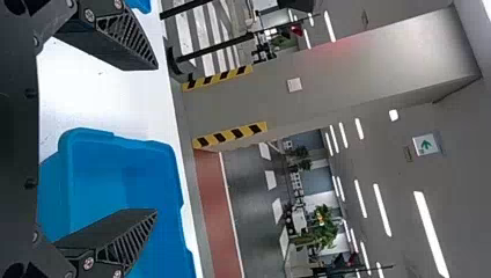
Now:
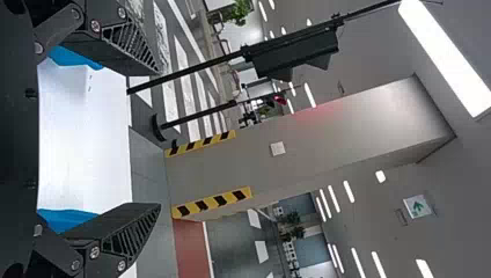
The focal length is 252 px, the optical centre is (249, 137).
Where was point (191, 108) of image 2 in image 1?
[204, 39]
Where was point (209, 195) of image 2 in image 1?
[226, 128]
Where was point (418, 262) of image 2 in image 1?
[415, 193]
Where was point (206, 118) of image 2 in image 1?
[220, 52]
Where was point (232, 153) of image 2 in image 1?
[248, 88]
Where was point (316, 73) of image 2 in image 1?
[338, 1]
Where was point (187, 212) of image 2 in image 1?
[206, 143]
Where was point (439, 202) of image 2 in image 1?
[448, 141]
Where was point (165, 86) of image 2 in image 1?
[178, 17]
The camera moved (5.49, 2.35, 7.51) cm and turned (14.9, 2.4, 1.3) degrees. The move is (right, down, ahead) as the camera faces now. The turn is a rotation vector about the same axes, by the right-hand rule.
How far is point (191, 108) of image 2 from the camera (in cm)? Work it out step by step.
In image 1: (204, 39)
Lens distortion: small
With the camera's turn undone = (204, 39) rotated by (-14.9, -2.4, -1.3) degrees = (195, 110)
Parallax in x = 195 − 191 = 4 px, too small to triangulate
Estimated depth ≈ 436.3 cm
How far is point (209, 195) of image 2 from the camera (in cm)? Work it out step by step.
In image 1: (226, 128)
Lens distortion: small
With the camera's turn undone = (226, 128) rotated by (-14.9, -2.4, -1.3) degrees = (215, 195)
Parallax in x = 215 − 209 = 6 px, too small to triangulate
Estimated depth ≈ 241.9 cm
